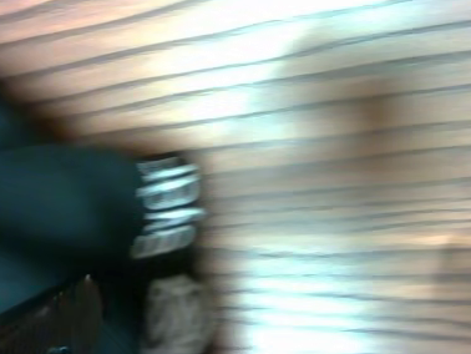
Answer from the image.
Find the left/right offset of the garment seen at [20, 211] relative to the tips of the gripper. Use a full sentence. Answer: Centering the tool tip on the garment seen at [20, 211] calls for a sideways translation of 3.5 inches to the left.
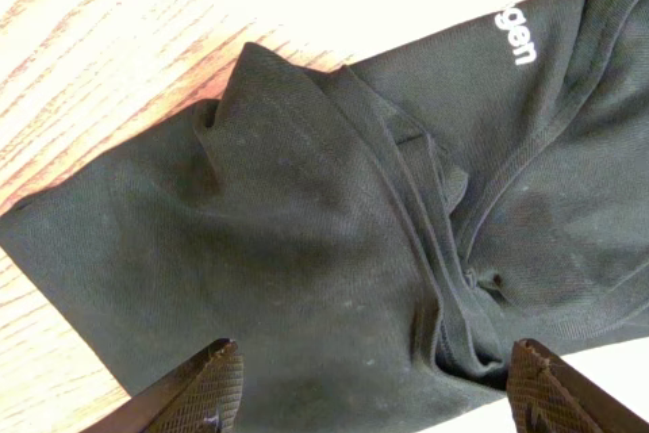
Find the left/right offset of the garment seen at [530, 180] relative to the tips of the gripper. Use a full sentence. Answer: Centering the tool tip on the garment seen at [530, 180] calls for a sideways translation of 2.7 inches to the right.
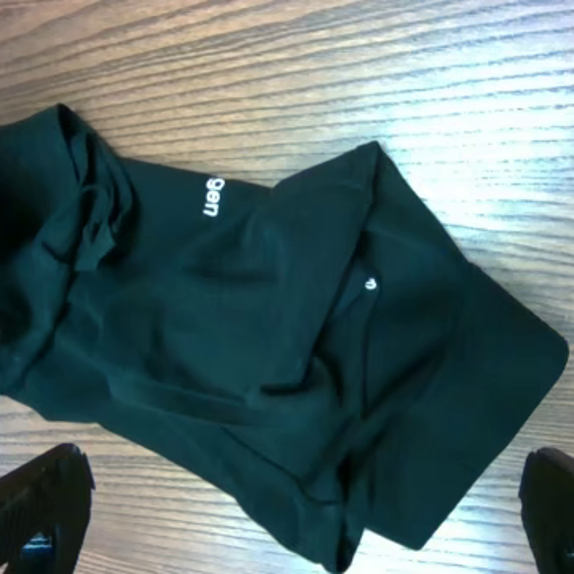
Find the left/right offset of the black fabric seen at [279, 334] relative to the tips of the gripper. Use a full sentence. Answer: Centering the tool tip on the black fabric seen at [279, 334] calls for a sideways translation of 0.6 inches to the left.
